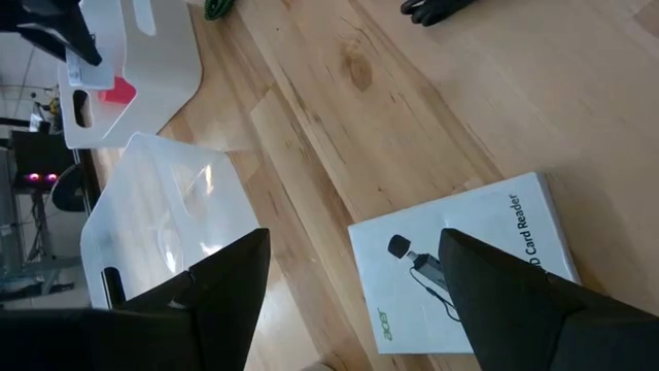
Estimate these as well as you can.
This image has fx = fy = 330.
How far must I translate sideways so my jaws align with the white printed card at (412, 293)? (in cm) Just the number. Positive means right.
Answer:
3.7
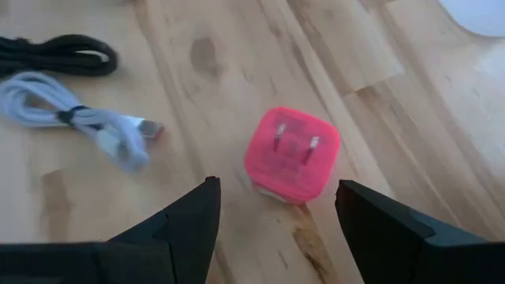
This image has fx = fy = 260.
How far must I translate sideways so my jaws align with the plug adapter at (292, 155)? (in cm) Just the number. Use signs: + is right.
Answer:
0.5
